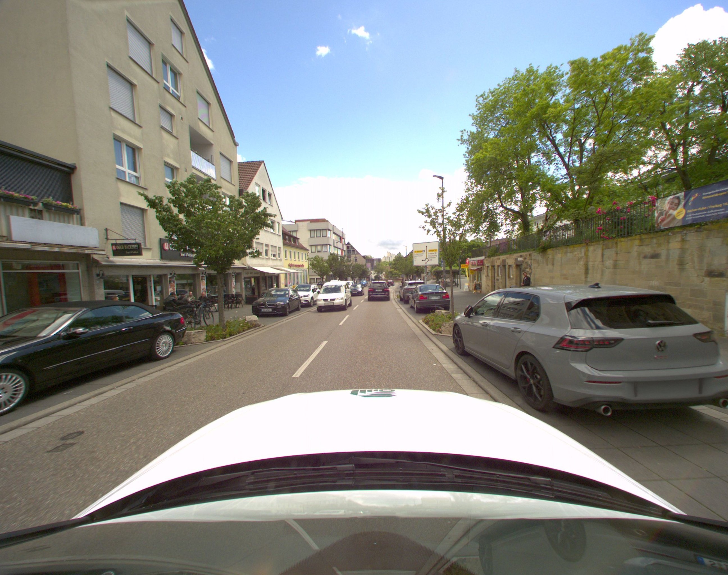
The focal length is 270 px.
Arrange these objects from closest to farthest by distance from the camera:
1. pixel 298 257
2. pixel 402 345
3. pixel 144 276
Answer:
pixel 402 345
pixel 144 276
pixel 298 257

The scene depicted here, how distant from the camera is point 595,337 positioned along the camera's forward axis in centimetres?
275

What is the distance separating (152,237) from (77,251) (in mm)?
4090

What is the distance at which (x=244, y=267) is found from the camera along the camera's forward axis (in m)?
21.7

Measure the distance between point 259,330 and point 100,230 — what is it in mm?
7286

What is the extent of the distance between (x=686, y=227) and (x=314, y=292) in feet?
61.1

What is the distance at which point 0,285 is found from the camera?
7773 mm

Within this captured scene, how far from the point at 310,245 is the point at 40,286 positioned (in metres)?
57.7

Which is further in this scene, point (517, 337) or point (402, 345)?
point (402, 345)

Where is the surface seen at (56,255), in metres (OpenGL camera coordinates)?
(-10.51, 1.00, -9.15)

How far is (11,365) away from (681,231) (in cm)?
1360

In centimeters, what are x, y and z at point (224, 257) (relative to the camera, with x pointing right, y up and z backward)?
(-497, 97, -937)

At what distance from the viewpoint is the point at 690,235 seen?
6.73 m

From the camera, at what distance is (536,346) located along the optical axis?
313 cm

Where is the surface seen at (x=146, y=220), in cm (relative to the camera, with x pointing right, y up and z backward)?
(-1041, 301, -1274)

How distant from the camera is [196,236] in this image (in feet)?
31.0

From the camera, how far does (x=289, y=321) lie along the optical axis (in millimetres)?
12224

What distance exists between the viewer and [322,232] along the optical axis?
215ft

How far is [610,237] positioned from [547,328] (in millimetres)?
9416

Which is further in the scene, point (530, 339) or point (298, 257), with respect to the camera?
point (298, 257)

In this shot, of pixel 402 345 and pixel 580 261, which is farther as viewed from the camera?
pixel 580 261

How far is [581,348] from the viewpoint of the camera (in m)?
2.65

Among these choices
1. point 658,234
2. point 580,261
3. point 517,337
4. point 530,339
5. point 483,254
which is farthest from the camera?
point 483,254
